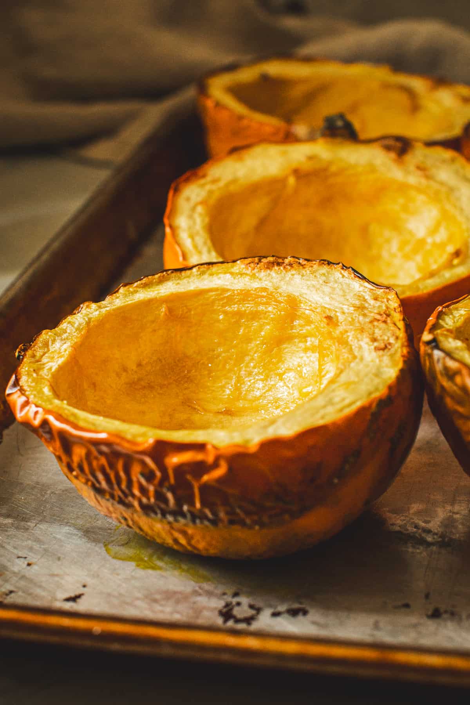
<question>Tell me if the surface at x=153, y=595 is beyond 630 millimeters from the camera.</question>
<answer>no</answer>
<question>Say the depth of the dark burn mark on tray seen at x=237, y=617. No need to be exact. Reply in plain English.</question>
<answer>Roughly 383 millimeters from the viewpoint.</answer>
<question>Give me the depth of the olive oil puddle seen at x=152, y=555. No need to be exact. Reply in plain English.</question>
<answer>It's 413 millimeters away.</answer>
<question>I'd like to know the distance between the olive oil puddle seen at x=152, y=555 and the dark burn mark on tray seen at x=237, y=617. No need to be exact. Reply in plain English.</question>
<answer>Around 44 millimeters, point to point.</answer>
<question>Estimate how far the surface at x=147, y=443 lies from the surface at x=239, y=601 in the physical scene. No need to be exact. Reply in plain English.</question>
<answer>~63 millimeters</answer>
